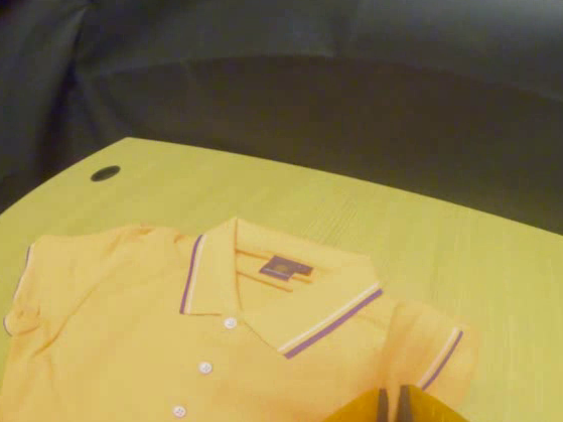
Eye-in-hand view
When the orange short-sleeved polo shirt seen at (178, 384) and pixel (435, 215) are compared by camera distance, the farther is pixel (435, 215).
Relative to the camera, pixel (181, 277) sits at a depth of 263mm.
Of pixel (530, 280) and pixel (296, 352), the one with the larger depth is pixel (530, 280).
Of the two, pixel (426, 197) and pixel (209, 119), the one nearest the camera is pixel (426, 197).
